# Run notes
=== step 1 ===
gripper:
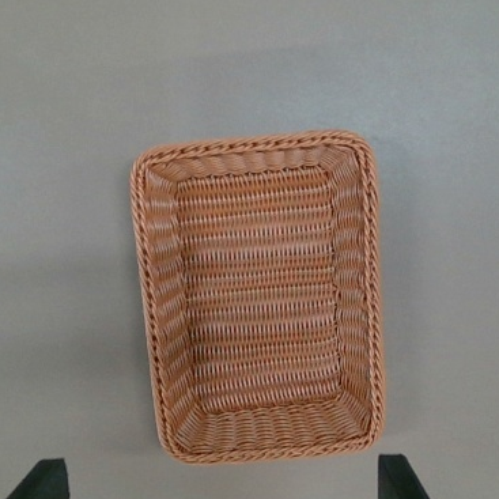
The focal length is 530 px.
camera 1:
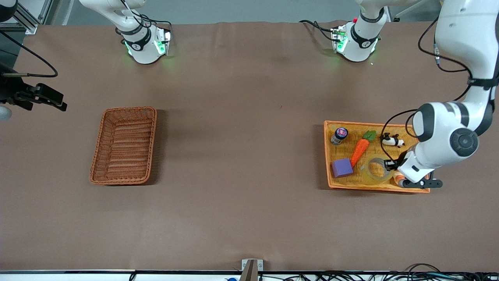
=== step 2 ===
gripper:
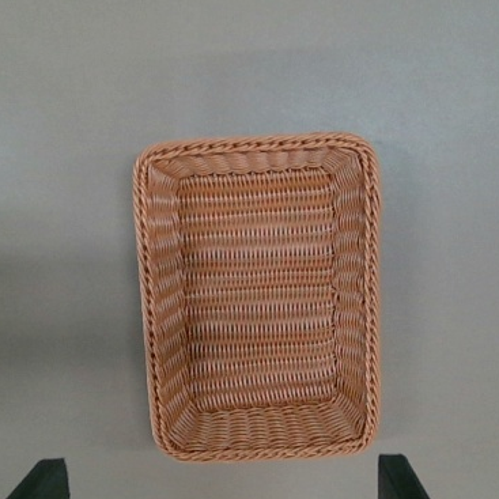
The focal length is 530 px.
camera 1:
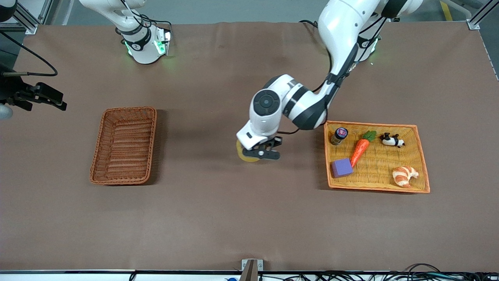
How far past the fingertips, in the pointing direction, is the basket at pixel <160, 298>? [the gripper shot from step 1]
39.4 centimeters

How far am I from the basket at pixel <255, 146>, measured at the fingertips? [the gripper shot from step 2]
40.4 centimeters

